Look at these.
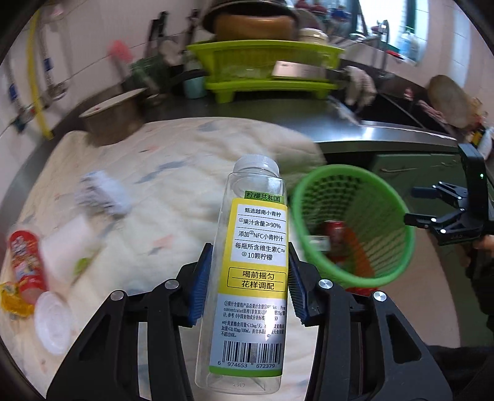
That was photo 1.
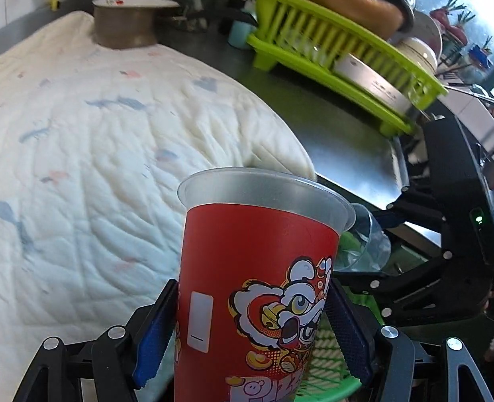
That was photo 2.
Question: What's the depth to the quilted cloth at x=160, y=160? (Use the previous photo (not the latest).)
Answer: 31.9 cm.

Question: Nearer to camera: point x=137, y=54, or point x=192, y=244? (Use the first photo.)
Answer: Point x=192, y=244.

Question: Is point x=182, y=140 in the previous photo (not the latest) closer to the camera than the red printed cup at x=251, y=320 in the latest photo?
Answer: No.

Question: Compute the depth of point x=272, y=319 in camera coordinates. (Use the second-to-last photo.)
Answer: 7.6 cm.

